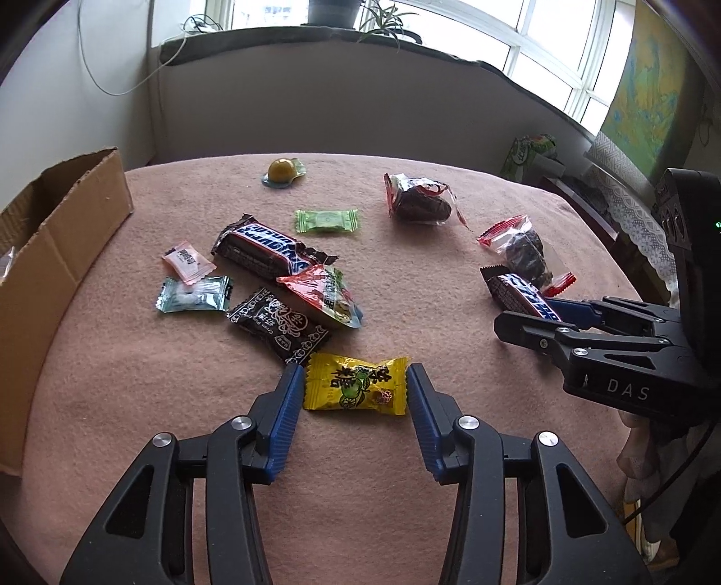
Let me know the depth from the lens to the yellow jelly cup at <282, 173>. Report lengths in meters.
0.223
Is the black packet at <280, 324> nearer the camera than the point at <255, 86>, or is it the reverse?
black packet at <280, 324>
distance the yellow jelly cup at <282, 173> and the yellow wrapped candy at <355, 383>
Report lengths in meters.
0.194
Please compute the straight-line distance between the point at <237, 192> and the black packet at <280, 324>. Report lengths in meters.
0.150
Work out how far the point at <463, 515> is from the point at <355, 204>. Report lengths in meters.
0.224
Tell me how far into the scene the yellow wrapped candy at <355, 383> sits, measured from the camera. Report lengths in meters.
0.118
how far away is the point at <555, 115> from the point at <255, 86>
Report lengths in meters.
0.977
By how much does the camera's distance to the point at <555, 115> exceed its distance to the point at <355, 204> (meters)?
0.401
